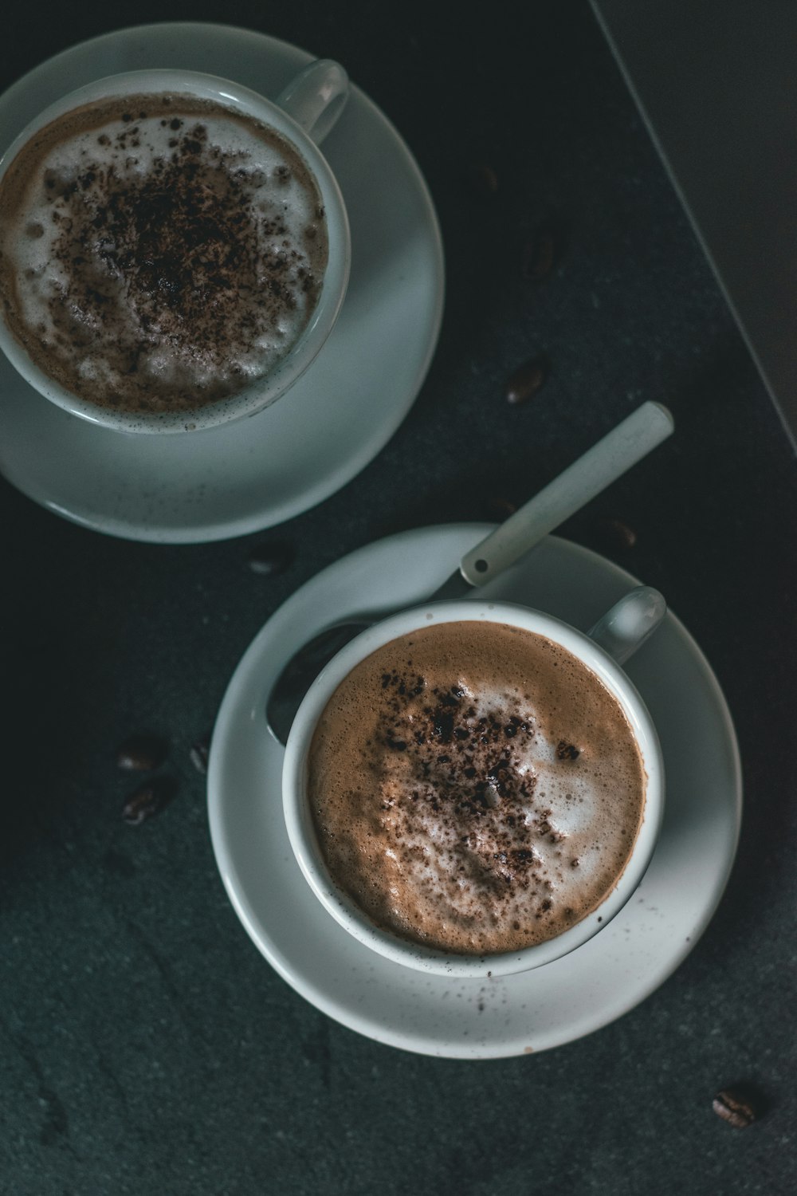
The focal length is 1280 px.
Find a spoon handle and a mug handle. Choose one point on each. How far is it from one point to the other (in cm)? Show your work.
Spoon handle: pixel (569, 493), depth ≈ 35.5 cm
Mug handle: pixel (316, 97), depth ≈ 33.0 cm
Difference across the image ≈ 12.1 cm
Depth difference = 35.5 - 33.0 = 2.5 cm
Distance = sqrt(difference across the image^2 + depth difference^2) = sqrt(12.1^2 + 2.5^2) = 12.4 cm
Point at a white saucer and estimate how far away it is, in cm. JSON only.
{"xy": [552, 983], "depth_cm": 36.0}
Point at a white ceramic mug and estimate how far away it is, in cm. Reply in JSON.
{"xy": [572, 640], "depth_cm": 32.1}
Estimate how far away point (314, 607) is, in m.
0.362
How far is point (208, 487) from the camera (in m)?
0.359
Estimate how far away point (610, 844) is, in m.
0.336
